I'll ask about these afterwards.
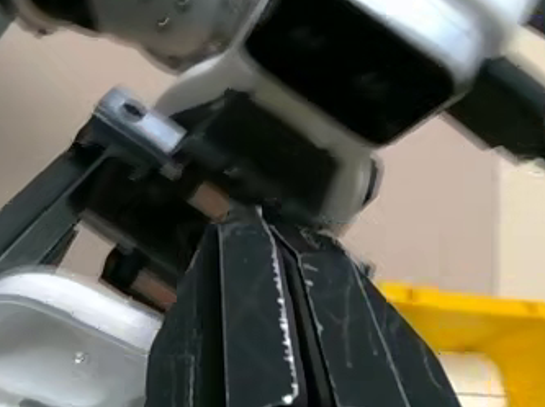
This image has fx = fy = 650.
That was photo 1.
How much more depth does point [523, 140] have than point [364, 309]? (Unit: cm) 9.0
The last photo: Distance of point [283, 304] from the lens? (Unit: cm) 6.8
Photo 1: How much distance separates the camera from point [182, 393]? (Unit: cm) 6.2
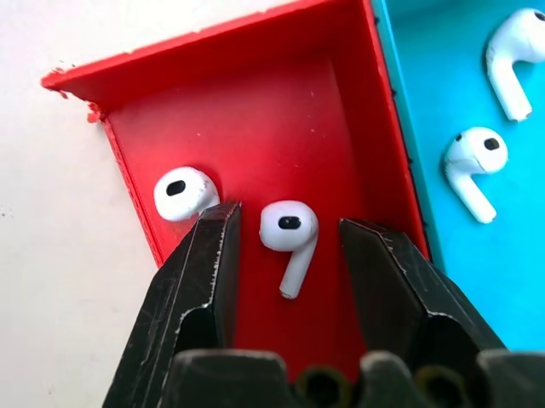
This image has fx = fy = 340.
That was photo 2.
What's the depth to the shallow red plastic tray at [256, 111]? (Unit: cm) 10.0
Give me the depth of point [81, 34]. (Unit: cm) 9.6
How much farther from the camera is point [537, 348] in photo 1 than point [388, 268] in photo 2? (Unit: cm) 29.3
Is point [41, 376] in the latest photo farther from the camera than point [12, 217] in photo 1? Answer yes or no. no
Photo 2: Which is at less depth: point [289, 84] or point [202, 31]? point [202, 31]
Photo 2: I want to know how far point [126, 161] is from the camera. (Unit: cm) 10.0
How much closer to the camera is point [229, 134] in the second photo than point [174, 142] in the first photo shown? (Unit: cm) 4.0
